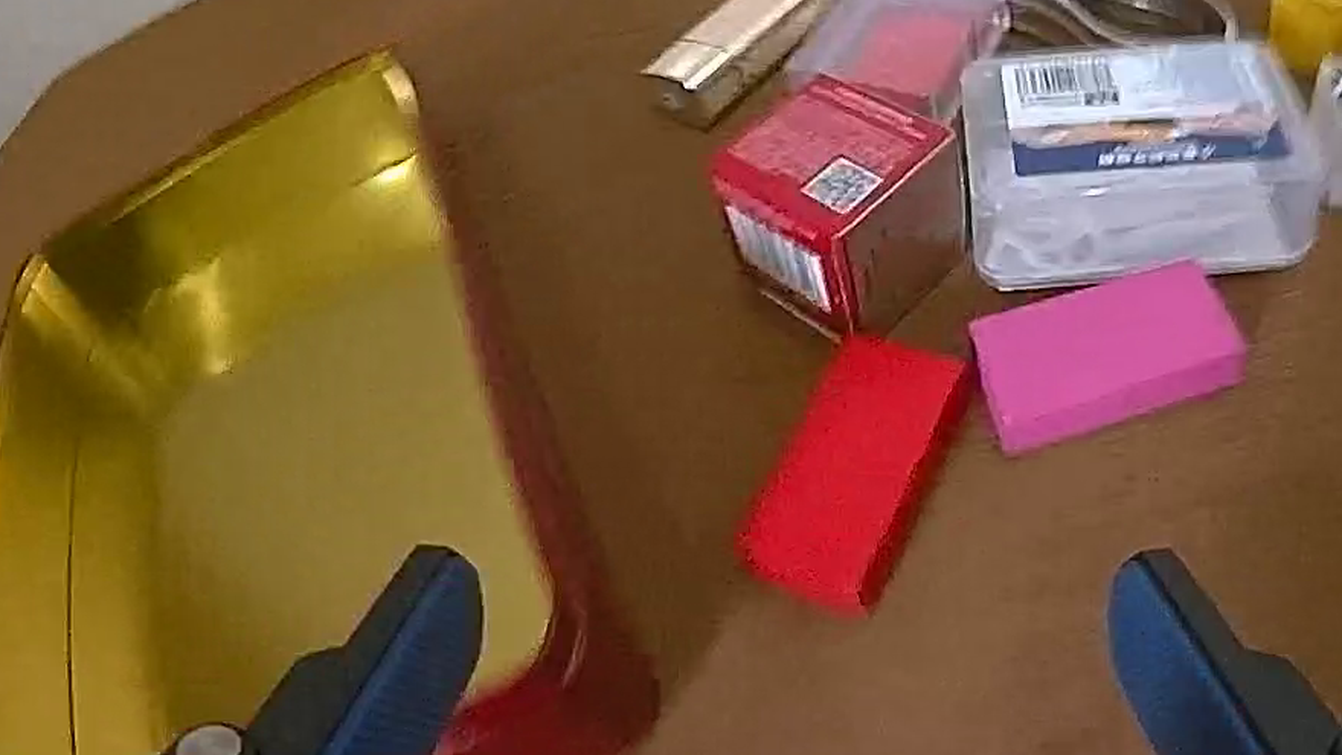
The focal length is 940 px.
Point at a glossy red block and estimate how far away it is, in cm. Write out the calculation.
Position in the image: (854, 491)
Opposite edges: (790, 437), (920, 499)
Size in the image = √((920 − 790)² + (499 − 437)²) = 144 px
True size ≈ 3.1 cm
Distance from the camera = focal length × true size / size in the image = 940 × 3.1 / 144 = 20.2 cm
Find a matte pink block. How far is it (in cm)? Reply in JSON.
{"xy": [1106, 354], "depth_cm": 20.2}
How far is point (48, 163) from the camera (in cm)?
40.5
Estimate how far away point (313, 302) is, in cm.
27.8
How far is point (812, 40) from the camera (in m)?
0.28
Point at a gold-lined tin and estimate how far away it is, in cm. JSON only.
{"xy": [229, 354], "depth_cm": 27.6}
